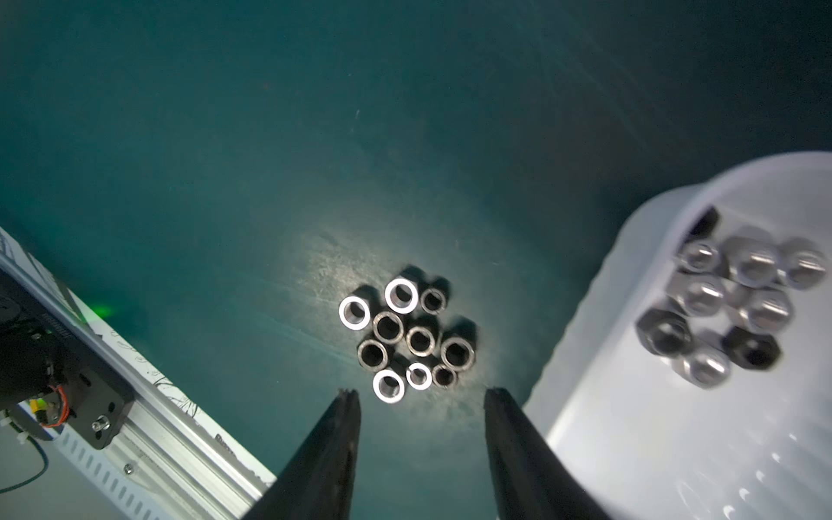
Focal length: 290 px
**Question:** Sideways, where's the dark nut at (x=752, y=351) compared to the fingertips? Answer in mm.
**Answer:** 196 mm right

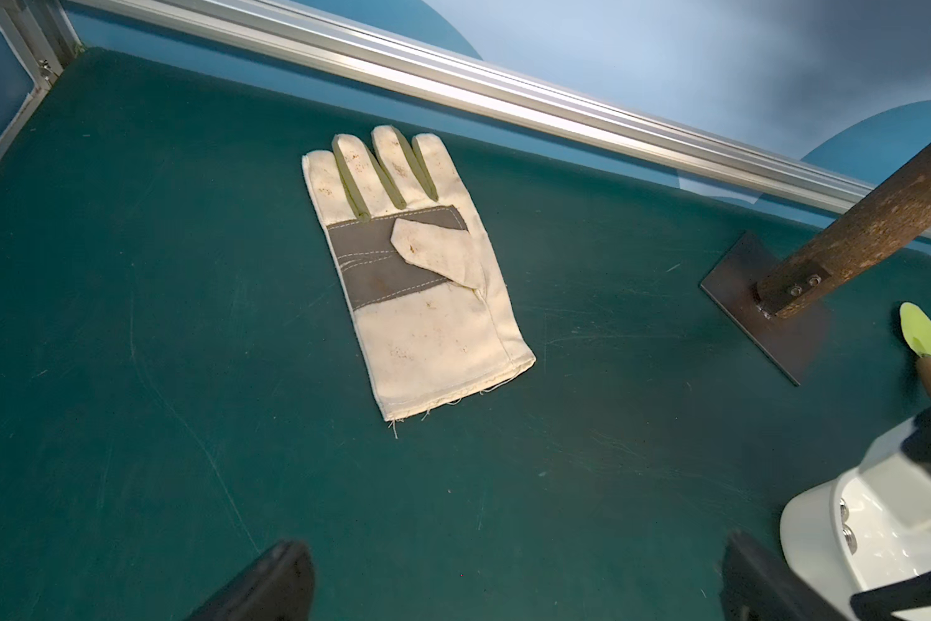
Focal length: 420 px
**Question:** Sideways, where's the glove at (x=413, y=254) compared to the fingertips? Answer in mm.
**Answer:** 85 mm left

